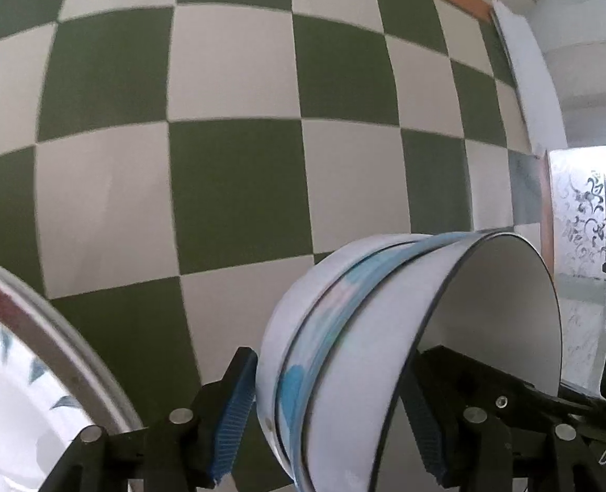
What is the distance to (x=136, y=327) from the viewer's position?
144 mm

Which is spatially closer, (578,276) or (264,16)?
(264,16)

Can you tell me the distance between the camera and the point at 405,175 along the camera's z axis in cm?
20.7

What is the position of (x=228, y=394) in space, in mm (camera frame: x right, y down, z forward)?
(-22, 43, 85)

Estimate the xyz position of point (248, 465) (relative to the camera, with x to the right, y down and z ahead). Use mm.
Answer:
(-38, 141, 170)

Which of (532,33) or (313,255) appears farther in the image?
(532,33)

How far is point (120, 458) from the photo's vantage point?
0.059m

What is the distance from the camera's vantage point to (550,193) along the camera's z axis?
0.308 metres

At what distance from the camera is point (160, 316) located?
149 mm

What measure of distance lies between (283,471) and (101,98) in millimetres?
253

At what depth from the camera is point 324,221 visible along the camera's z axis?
0.605 ft

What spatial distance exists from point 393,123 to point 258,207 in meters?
0.110

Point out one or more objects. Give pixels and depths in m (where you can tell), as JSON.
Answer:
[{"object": "patterned plate", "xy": [4, 385]}, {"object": "green-and-white checkered wall", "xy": [229, 123], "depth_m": 0.157}]

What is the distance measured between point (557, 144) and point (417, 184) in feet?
0.795

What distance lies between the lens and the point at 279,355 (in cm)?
9.8

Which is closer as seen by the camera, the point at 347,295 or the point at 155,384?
the point at 347,295

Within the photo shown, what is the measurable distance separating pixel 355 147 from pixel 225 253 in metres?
0.100

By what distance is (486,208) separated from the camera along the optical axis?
0.250 metres
